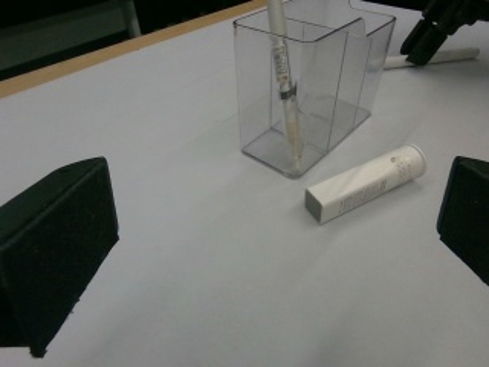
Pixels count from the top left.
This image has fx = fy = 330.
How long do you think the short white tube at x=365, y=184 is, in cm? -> 9.2 cm.
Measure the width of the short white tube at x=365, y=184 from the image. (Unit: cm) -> 2.3 cm.
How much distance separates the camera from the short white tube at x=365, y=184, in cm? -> 21.8 cm.
